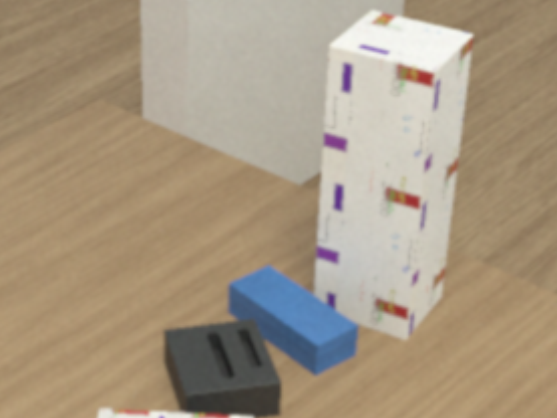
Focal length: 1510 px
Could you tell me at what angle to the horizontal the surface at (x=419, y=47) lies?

0 degrees

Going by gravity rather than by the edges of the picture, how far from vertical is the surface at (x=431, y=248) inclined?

0 degrees

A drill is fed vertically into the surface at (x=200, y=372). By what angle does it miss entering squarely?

0 degrees

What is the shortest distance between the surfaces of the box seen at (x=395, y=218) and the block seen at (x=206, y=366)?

6.6 centimetres

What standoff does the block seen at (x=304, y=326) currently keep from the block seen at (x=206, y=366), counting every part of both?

1.4 centimetres

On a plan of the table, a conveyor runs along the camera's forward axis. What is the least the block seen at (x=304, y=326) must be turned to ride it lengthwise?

42 degrees

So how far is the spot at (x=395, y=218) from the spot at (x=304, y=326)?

9.4 centimetres

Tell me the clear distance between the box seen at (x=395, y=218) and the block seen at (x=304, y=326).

1.4 centimetres

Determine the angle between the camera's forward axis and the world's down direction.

58 degrees

